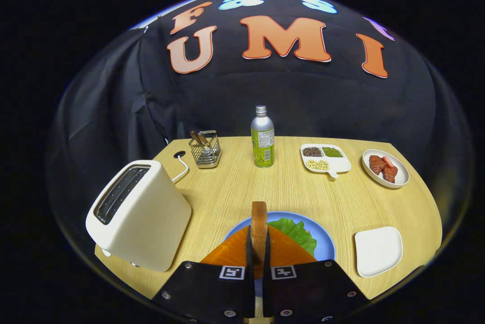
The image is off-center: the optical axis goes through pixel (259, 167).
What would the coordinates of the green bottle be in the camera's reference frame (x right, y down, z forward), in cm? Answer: (0.9, -12.9, 36.6)
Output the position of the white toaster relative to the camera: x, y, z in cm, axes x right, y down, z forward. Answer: (-17.3, 7.4, 15.3)
